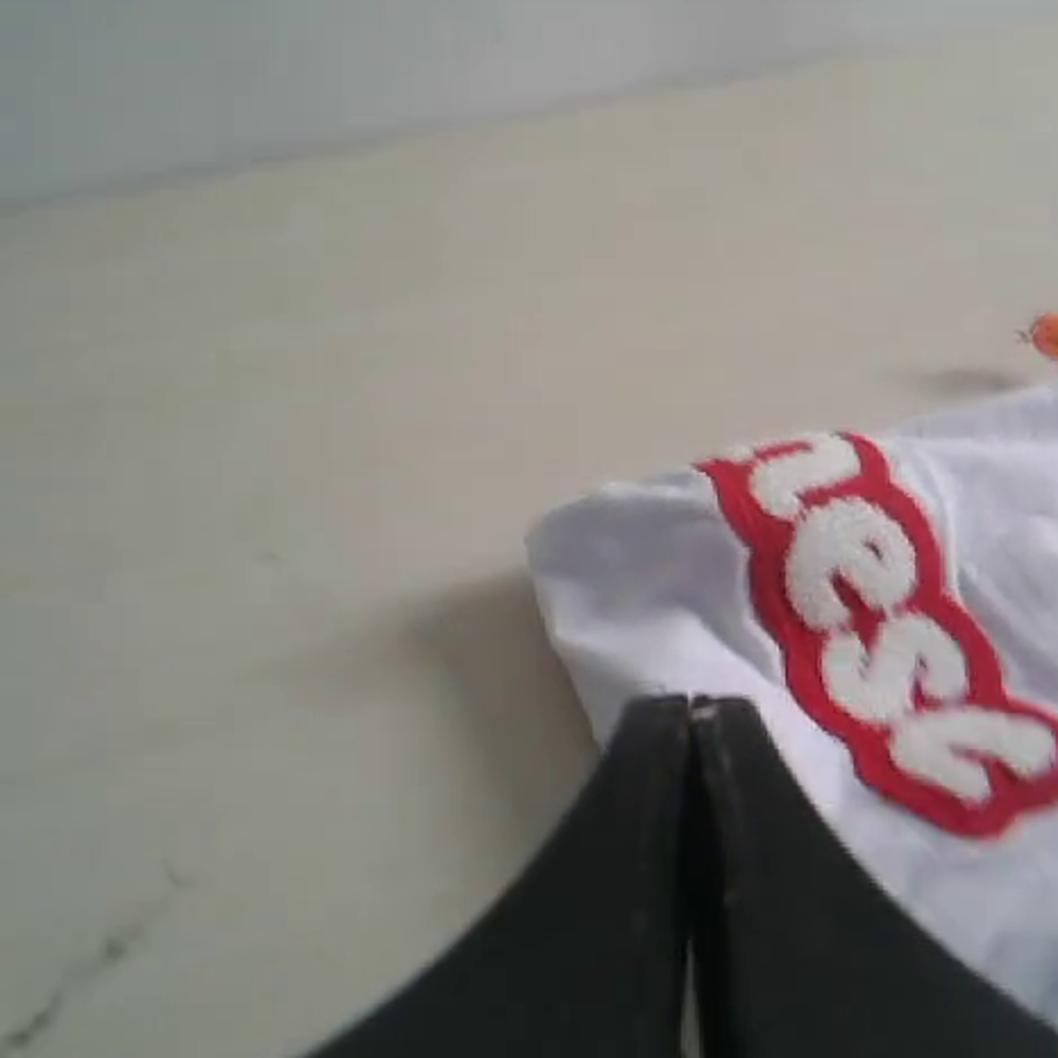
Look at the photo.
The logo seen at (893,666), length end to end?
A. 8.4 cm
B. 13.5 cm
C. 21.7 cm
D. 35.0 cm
B.
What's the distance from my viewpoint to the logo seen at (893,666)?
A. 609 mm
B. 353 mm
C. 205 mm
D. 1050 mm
B.
